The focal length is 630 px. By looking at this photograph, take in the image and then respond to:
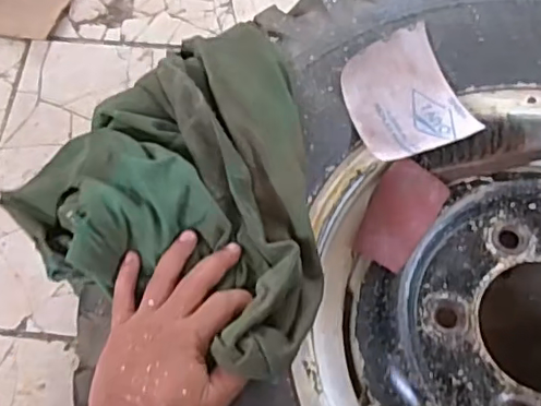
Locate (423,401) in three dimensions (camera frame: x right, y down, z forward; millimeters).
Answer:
(122, 158, 503)

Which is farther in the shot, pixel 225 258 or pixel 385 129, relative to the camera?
pixel 385 129

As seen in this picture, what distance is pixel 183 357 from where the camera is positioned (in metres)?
0.44

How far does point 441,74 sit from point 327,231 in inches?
7.19

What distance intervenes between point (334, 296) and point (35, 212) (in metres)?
0.27

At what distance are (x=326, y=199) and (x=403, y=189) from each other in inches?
2.78

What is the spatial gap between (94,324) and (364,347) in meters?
0.23

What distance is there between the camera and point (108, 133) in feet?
1.74

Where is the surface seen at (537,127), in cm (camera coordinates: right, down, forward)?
(24.2, -6.9, 57.4)

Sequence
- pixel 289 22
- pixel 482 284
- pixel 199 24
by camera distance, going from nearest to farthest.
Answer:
pixel 482 284
pixel 289 22
pixel 199 24

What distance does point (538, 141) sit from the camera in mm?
573

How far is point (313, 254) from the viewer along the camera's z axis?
1.642ft

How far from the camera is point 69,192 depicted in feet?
1.74

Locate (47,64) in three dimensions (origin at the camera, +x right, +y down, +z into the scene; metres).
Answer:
(-0.301, -0.186, 0.843)

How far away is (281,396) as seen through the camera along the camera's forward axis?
490 millimetres

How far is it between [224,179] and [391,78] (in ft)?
0.63

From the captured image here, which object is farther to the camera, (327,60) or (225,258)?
(327,60)

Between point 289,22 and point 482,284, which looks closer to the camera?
point 482,284

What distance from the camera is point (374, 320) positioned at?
541mm

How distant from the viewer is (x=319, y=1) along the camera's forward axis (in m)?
0.64

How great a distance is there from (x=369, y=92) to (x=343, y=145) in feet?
0.18

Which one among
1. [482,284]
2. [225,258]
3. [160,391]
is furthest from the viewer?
[482,284]

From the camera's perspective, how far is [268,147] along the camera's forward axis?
1.718 ft
